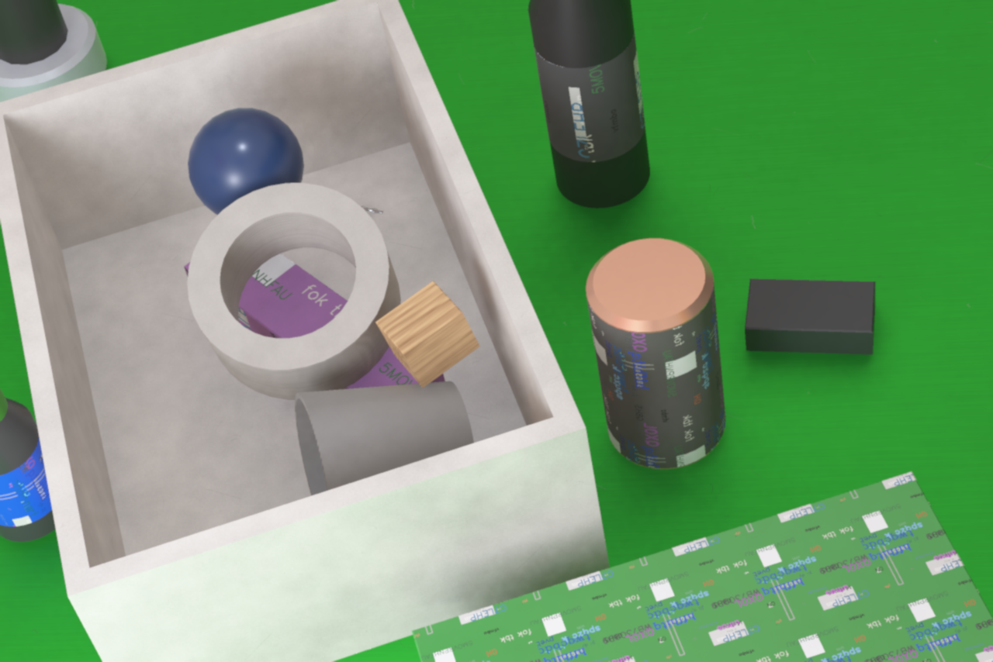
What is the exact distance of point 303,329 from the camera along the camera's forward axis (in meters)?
1.14

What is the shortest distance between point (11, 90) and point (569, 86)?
1.376 ft

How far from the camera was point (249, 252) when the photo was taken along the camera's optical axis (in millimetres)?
1117

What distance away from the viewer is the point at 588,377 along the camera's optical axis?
3.728 feet

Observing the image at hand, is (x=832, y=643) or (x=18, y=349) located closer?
(x=832, y=643)

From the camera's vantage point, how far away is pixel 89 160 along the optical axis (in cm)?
122.3

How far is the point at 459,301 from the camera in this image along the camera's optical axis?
46.71 inches

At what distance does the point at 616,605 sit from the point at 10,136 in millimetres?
486

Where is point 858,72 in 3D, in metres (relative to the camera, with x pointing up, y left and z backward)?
(0.168, -0.235, -1.276)

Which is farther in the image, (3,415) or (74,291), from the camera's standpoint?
(74,291)

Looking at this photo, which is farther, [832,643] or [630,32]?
[630,32]

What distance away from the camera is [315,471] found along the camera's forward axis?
3.558 feet

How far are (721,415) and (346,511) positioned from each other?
0.776 ft

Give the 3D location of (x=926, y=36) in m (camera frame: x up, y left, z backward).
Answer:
(0.193, -0.282, -1.290)

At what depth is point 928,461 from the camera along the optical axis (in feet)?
3.49

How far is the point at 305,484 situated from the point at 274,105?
0.862 feet

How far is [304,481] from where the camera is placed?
3.643 ft
